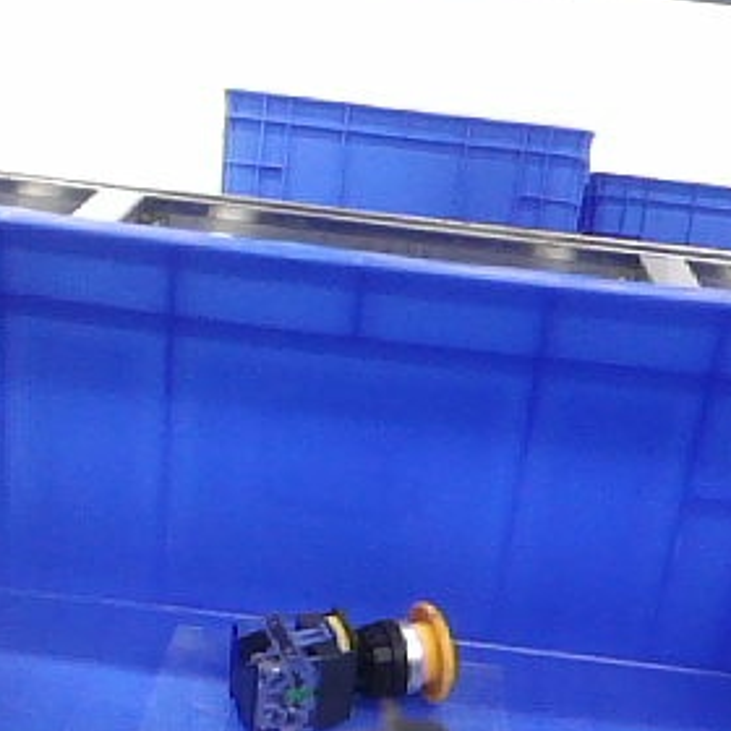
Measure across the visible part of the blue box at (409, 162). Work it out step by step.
Actual span ≈ 41.8 cm
Edges: (225, 141), (583, 182)
Span in the image = √((583 - 225)² + (182 - 141)²) = 360 px
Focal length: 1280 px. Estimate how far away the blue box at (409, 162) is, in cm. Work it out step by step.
Depth = focal length × actual span / span in the image = 1280 × 41.8 / 360 = 148.6 cm
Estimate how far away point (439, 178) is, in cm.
149.5
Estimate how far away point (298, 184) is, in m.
1.50
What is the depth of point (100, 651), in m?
0.50
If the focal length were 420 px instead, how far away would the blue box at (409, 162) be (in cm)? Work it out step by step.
Depth = focal length × actual span / span in the image = 420 × 41.8 / 360 = 48.8 cm
